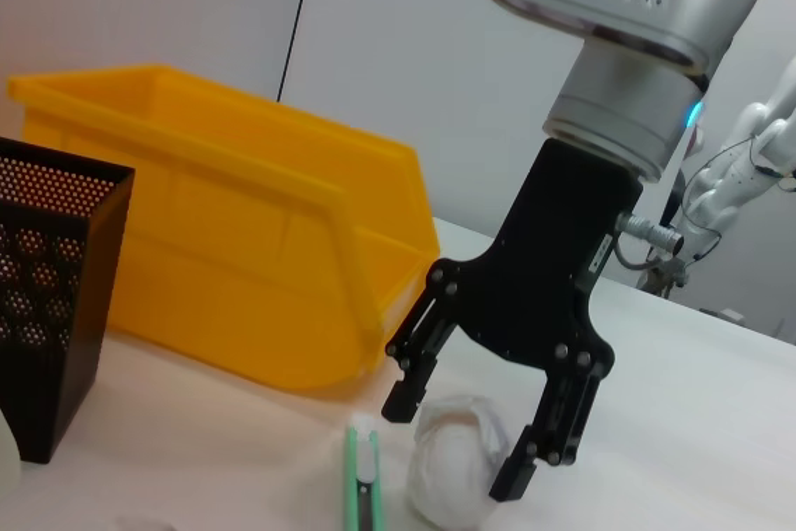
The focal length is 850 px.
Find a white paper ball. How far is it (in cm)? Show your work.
Location: (454, 464)
Edges: (414, 450), (498, 472)
Size in the image = sqrt((498 - 414)**2 + (472 - 450)**2) = 87 px
Physical size ~ 3.9 cm
Distance = focal length * physical size / size in the image = 850 * 3.9 / 87 = 38.1 cm
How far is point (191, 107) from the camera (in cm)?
55.5
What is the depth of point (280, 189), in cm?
41.1
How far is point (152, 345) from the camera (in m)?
0.463
